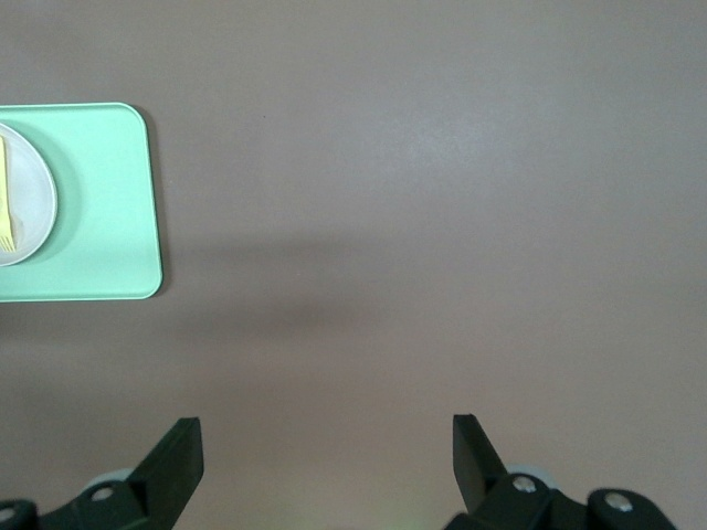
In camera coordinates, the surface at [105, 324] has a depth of 24.6 inches.
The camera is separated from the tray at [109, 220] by 23.2 inches.
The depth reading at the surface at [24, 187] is 22.9 inches.
